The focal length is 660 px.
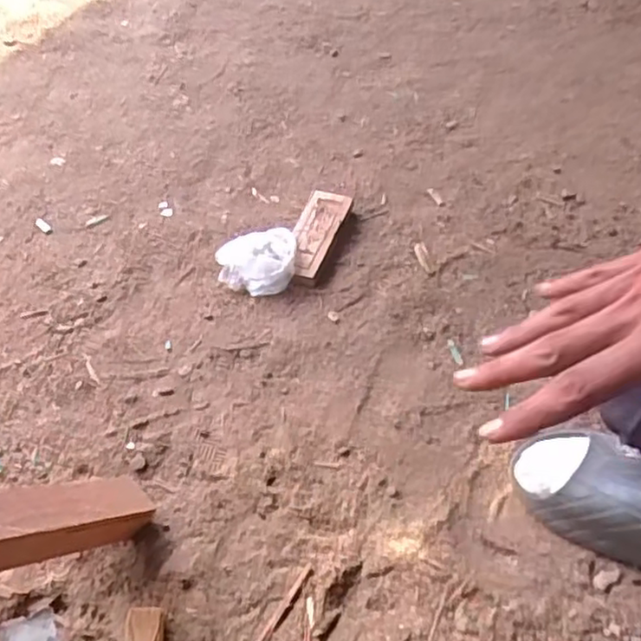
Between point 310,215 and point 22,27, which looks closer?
point 310,215

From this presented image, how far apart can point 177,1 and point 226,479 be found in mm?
1042

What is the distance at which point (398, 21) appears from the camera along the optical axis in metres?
1.239

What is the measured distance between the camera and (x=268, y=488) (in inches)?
29.44

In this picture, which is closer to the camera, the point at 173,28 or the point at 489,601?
the point at 489,601

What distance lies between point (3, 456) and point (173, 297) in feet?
0.962

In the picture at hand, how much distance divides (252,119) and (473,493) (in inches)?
27.57

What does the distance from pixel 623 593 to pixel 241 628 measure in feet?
1.194

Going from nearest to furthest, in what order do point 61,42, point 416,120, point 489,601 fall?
point 489,601
point 416,120
point 61,42

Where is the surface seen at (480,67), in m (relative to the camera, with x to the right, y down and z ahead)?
(0.276, -0.442, 1.140)

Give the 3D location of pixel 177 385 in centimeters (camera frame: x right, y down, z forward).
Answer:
(-18.1, 8.0, 81.7)

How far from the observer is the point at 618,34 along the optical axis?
114.1cm

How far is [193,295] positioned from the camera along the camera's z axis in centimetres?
89.8

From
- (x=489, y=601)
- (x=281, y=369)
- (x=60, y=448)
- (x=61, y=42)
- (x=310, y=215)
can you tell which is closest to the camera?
(x=489, y=601)

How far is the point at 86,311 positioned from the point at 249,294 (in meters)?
0.227

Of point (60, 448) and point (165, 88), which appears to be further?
point (165, 88)

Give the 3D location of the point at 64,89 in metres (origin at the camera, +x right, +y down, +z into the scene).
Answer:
(-0.475, -0.429, 1.145)

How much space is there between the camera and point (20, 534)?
52.2 centimetres

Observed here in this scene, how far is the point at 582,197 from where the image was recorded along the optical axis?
968 mm

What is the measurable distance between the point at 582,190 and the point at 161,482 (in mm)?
707

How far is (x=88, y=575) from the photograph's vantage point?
69.3 centimetres

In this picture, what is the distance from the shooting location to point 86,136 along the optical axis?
42.47 inches

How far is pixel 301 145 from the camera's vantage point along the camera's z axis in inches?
41.80
